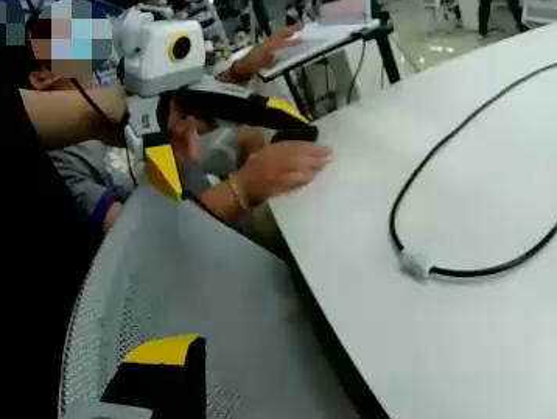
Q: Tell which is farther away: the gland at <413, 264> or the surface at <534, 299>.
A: Farther: the gland at <413, 264>
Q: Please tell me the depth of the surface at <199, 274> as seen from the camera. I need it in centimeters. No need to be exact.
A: Close to 30 cm.
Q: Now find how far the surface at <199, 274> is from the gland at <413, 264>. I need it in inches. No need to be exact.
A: Estimated: 8 in.
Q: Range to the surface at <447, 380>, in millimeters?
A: Roughly 193 mm.
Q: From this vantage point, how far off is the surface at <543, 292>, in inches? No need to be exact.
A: Approximately 8 in.
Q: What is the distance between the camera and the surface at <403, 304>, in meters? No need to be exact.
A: Maybe 0.26 m.
